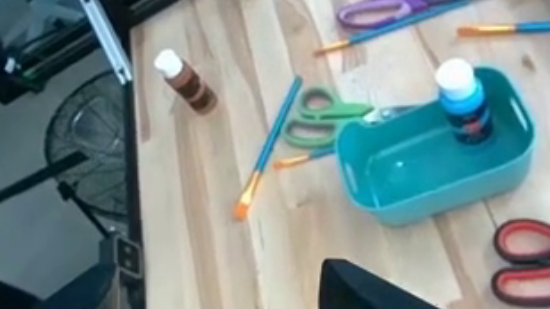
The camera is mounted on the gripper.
[request] What's the length of the vector from point (x=279, y=227) to point (x=497, y=267)? (in centimetres)
[reply] 20.8
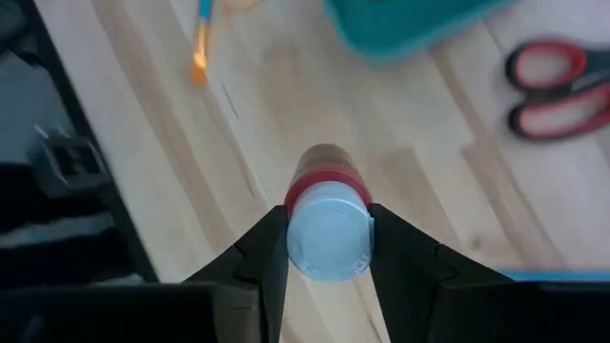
[request] What's the length of the vector from point (x=505, y=244) to point (x=142, y=249)? (in centimetres)
[reply] 33.1
